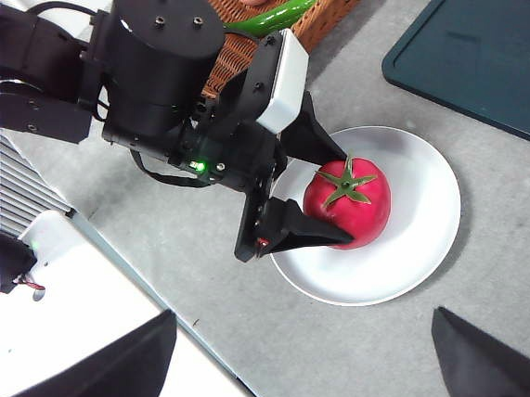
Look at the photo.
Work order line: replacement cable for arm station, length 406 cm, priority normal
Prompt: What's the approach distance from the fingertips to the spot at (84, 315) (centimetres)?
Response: The forward offset of the spot at (84, 315) from the gripper's fingertips along the tool axis is 29.6 centimeters.

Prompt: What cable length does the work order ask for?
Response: The work order asks for a cable length of 406 cm.

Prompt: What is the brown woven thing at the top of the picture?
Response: A wicker basket.

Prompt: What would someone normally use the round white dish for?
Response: It is normally used for serving or holding food.

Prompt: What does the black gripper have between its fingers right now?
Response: It has a red tomato with a green stem between its fingers.

